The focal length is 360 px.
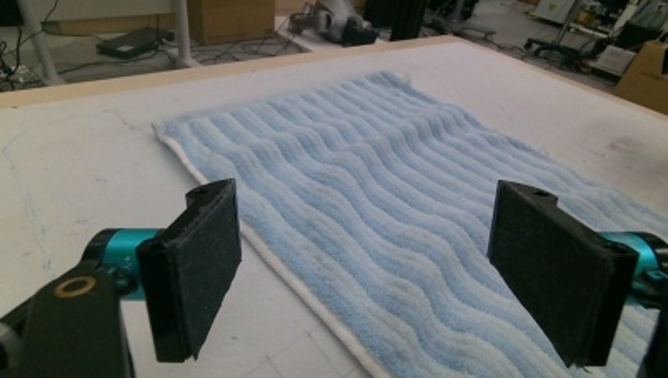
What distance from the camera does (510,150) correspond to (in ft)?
1.06

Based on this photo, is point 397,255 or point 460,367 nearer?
point 460,367

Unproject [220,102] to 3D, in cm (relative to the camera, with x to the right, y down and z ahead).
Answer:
(-9.9, -7.6, 31.3)

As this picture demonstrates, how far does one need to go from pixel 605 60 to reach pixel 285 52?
254.8cm

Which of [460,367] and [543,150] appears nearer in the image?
[460,367]

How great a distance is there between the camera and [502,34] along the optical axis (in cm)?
342.2

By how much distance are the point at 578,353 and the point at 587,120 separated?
43.5 centimetres

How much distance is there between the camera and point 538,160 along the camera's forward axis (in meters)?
0.32

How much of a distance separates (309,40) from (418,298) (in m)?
2.54

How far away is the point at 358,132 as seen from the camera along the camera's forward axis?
30.7cm

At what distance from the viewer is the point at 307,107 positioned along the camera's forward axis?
330 millimetres

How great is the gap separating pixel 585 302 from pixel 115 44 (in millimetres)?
2324

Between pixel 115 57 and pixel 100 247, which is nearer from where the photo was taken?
pixel 100 247

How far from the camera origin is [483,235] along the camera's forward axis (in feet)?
0.74

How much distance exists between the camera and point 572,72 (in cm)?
290.9

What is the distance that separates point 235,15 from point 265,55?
32.7 centimetres

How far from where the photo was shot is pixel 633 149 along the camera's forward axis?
0.37 metres

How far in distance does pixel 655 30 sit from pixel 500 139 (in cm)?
357.3

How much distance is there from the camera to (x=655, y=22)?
279.7cm

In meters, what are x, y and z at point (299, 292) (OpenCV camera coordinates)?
(-0.017, 0.050, 0.175)

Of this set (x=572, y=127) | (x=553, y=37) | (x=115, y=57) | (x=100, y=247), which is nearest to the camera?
(x=100, y=247)

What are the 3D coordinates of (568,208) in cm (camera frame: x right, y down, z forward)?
(17.2, 1.5, 26.5)

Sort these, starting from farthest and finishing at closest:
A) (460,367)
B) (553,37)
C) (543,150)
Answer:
(553,37) → (543,150) → (460,367)
